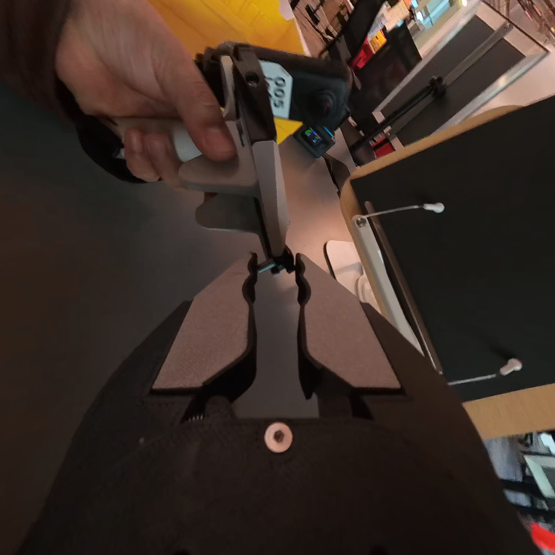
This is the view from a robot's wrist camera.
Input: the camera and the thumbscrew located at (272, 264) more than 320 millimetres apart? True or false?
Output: False.
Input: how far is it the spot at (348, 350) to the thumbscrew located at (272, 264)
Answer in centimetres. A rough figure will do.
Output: 8 centimetres.
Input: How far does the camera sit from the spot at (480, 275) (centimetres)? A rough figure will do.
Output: 26 centimetres.
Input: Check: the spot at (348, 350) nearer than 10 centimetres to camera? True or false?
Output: True.
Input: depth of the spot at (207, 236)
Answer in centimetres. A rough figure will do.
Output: 24 centimetres.
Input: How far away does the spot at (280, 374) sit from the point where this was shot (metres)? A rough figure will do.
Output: 0.24 metres.
